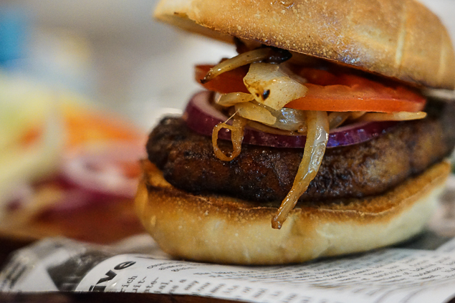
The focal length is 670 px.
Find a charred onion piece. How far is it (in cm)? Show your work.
Position in the image: (305, 164)
Edge pixels: (279, 227), (325, 112)
Size in the image = √((325 - 279)² + (227 - 112)²) = 124 px
Actual size ≈ 3.9 cm
Distance from the camera = focal length · actual size / size in the image = 670 · 3.9 / 124 = 21.1 cm
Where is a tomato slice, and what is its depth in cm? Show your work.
Position in the image: (330, 91)
Edge pixels: (195, 76), (425, 102)
Size in the image = √((425 - 195)² + (102 - 76)²) = 231 px
Actual size ≈ 7.6 cm
Distance from the camera = focal length · actual size / size in the image = 670 · 7.6 / 231 = 22.0 cm
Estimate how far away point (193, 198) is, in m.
0.218
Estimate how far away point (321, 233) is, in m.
0.214
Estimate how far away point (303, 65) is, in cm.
23.3
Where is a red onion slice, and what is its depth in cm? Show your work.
Position in the image: (255, 137)
Edge pixels: (186, 118), (394, 124)
Size in the image = √((394 - 186)² + (124 - 118)²) = 208 px
Actual size ≈ 7.0 cm
Distance from the camera = focal length · actual size / size in the image = 670 · 7.0 / 208 = 22.5 cm
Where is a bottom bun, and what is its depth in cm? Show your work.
Position in the image: (297, 233)
Edge pixels: (144, 225), (430, 216)
Size in the image = √((430 - 144)² + (225 - 216)²) = 286 px
Actual size ≈ 9.3 cm
Distance from the camera = focal length · actual size / size in the image = 670 · 9.3 / 286 = 21.8 cm
